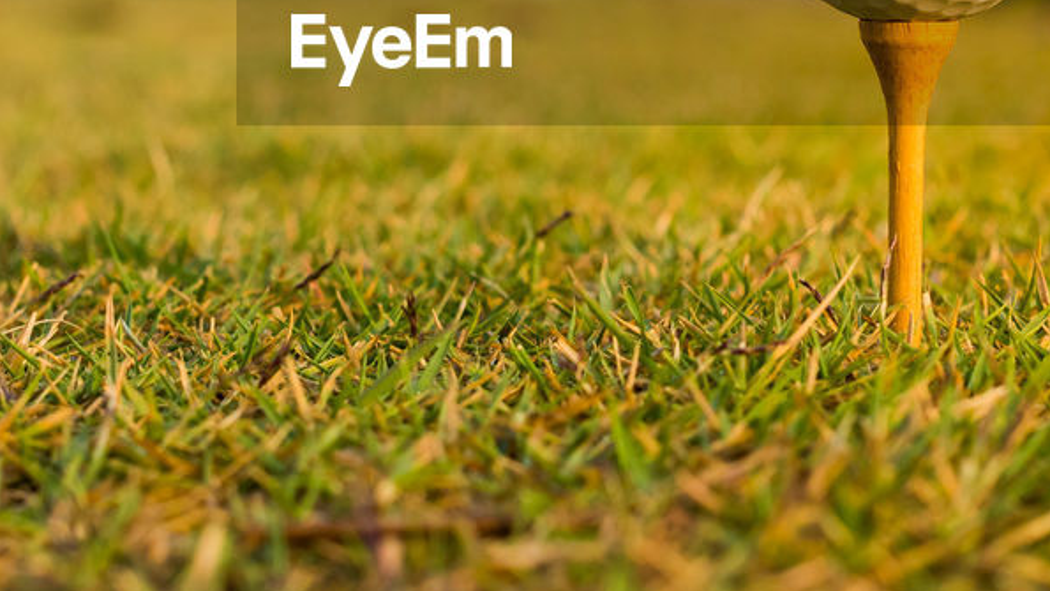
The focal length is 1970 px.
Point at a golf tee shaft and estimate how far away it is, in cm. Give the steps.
Location: (906, 149)
Endpoints: (906, 337), (907, 22)
Size in the image = sqrt((907 - 906)^2 + (337 - 22)^2) = 315 px
Real size ≈ 4.0 cm
Distance = focal length * real size / size in the image = 1970 * 4.0 / 315 = 25.0 cm
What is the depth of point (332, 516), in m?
0.222
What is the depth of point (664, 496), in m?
0.220
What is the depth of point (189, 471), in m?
0.227
